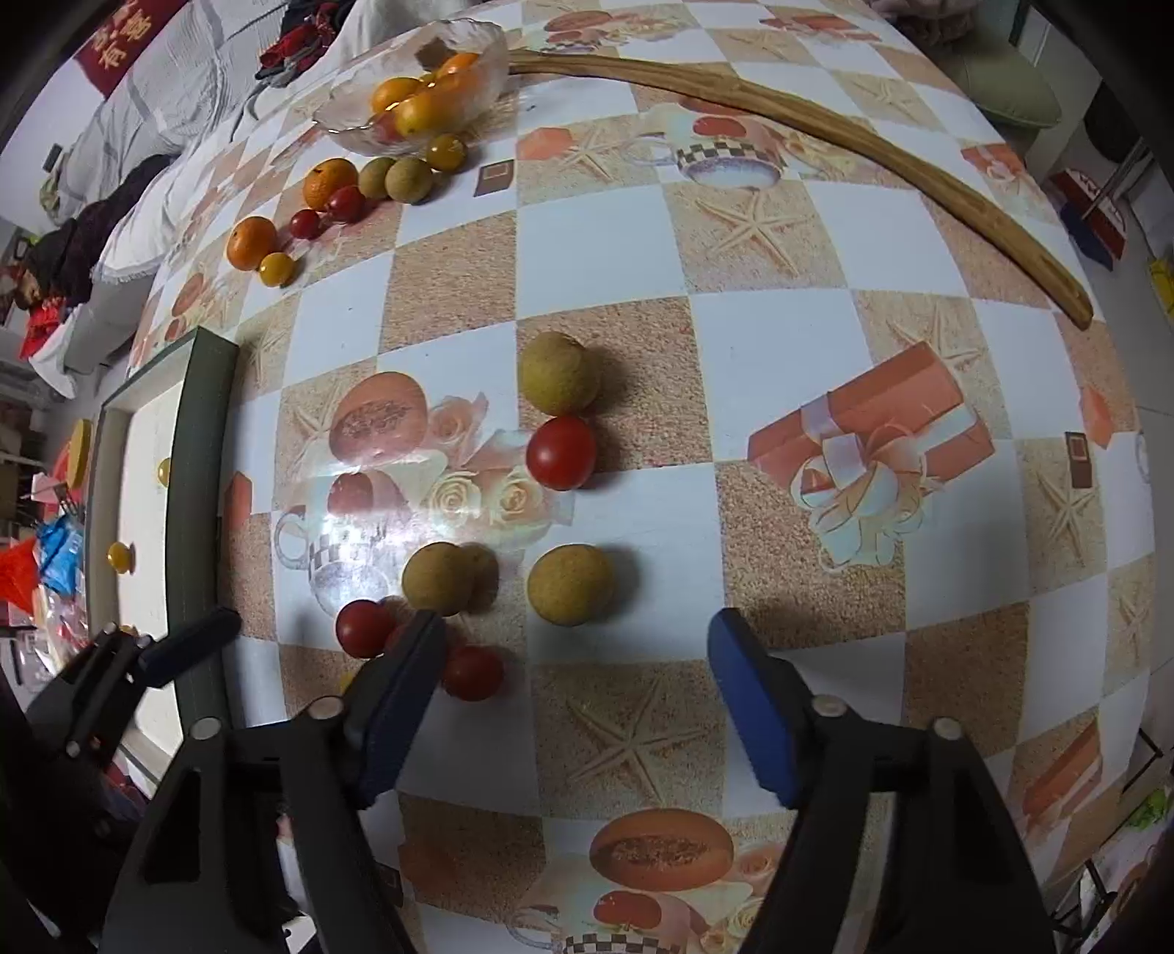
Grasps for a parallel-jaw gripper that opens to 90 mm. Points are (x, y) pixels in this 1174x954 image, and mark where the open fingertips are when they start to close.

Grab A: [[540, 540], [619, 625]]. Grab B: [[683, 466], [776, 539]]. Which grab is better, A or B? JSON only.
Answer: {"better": "A", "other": "misses"}

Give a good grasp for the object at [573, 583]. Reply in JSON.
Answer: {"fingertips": [[561, 512], [596, 653]]}

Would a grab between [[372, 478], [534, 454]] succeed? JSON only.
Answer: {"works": false, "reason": "finger_hits_object"}

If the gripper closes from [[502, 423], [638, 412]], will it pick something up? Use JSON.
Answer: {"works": true}

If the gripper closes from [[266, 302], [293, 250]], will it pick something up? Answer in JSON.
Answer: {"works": true}

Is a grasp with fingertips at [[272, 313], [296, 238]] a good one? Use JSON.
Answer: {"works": false, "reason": "blocked"}

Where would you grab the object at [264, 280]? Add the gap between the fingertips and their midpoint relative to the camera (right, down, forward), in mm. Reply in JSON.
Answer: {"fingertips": [[276, 299], [288, 252]], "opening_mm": 38, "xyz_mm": [-175, -135, 202]}

